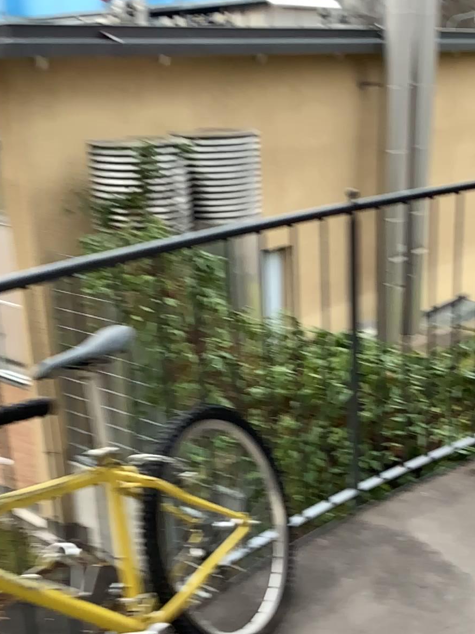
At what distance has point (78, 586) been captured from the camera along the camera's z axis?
1935 millimetres

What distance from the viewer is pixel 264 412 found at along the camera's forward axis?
255cm

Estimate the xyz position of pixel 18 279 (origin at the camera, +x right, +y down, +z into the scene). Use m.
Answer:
(-0.46, -0.08, 1.81)

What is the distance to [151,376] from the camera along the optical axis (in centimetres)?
212

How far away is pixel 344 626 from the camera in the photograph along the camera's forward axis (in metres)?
2.21

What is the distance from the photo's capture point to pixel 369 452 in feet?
9.55

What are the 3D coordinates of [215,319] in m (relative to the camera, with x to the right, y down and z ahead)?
(-0.06, 0.01, 2.33)

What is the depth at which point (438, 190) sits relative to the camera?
293 centimetres

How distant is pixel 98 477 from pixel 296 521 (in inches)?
37.2

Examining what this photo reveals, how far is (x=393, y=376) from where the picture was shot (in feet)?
9.58

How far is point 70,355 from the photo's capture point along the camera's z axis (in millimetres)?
1872

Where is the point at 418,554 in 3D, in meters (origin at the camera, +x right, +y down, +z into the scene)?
(0.54, 0.72, 2.54)

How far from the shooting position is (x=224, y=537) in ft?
7.03
